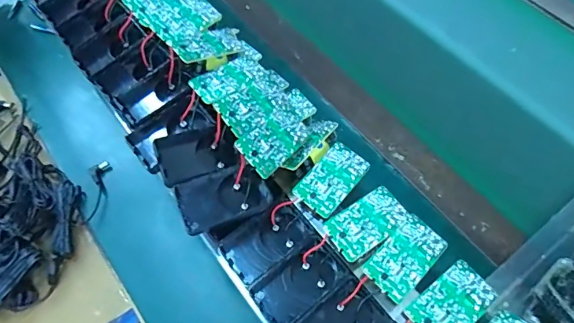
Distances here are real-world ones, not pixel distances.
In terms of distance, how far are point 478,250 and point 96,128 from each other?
1.441 ft

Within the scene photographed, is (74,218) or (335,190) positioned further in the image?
(74,218)

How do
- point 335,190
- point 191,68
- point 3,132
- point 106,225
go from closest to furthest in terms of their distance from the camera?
point 335,190 < point 191,68 < point 106,225 < point 3,132

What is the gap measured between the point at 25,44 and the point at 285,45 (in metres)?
0.34

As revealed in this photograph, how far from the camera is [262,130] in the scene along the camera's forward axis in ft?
1.10

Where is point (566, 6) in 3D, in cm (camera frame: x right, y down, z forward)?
(40.9, -22.6, 58.3)

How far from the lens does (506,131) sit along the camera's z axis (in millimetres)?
503

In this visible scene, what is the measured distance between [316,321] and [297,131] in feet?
0.51

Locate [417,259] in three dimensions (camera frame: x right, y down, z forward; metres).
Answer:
(0.100, 0.074, 0.306)

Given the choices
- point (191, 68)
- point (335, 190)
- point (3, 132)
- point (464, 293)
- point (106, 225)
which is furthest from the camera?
point (3, 132)

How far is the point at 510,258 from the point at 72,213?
43.9cm

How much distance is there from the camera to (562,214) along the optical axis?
0.40m

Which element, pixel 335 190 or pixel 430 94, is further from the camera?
pixel 430 94

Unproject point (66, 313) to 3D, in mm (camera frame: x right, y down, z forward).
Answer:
(-214, 148, 407)

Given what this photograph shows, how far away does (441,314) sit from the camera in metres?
0.29

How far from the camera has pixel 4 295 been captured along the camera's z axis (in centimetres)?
38.8

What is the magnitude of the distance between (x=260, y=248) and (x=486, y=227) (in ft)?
0.76

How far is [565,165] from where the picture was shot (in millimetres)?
447

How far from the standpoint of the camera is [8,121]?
50.4 centimetres

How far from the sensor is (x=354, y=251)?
1.015 ft

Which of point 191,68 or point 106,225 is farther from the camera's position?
point 106,225

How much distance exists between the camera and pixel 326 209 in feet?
1.08

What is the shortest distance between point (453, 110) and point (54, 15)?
48.9 centimetres
